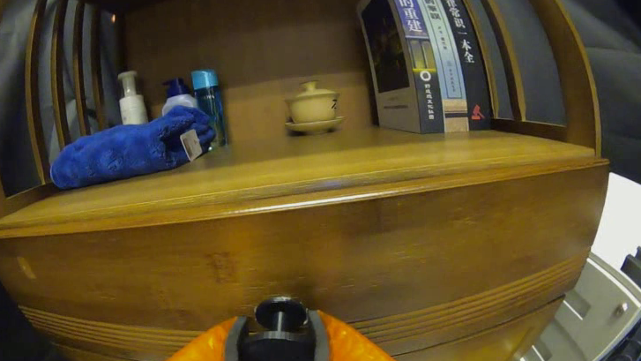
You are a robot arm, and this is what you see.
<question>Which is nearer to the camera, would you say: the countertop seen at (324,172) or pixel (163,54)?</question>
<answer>countertop seen at (324,172)</answer>
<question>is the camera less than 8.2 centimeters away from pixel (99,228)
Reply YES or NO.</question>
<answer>NO.</answer>
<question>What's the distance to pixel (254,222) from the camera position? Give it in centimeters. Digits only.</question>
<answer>13.7</answer>
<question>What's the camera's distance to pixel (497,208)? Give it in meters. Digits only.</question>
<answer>0.150</answer>
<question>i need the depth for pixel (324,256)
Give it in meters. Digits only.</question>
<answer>0.144</answer>
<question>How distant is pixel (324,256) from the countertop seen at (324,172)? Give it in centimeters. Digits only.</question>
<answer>5.2</answer>
